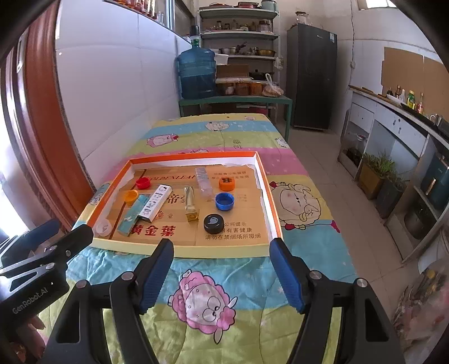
From this photo, how wide is the black round cap located at (214, 223)?
=> 2.9 cm.
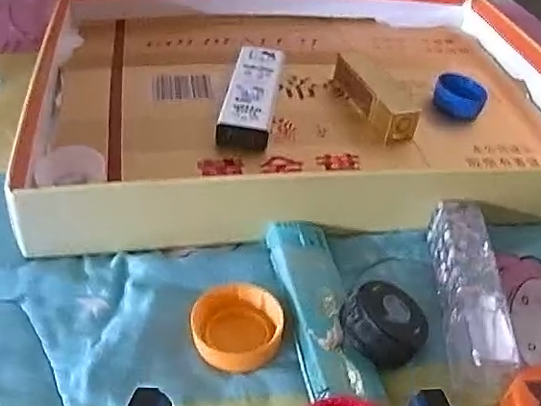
From this photo, how wide is the orange cap located at (237, 320)?
=> 3.1 cm.
